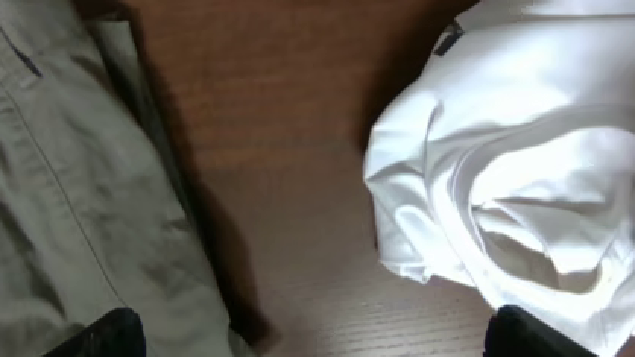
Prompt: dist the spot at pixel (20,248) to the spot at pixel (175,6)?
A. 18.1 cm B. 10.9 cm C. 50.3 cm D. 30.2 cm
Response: A

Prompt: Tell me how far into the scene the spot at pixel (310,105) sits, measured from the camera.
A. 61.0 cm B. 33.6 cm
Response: B

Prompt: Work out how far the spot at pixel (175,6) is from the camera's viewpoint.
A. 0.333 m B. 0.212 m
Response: A

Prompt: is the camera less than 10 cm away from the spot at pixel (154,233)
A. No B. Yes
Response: A

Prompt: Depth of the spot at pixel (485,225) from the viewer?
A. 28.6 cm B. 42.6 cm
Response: A

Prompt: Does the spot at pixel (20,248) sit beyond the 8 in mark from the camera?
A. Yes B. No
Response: A

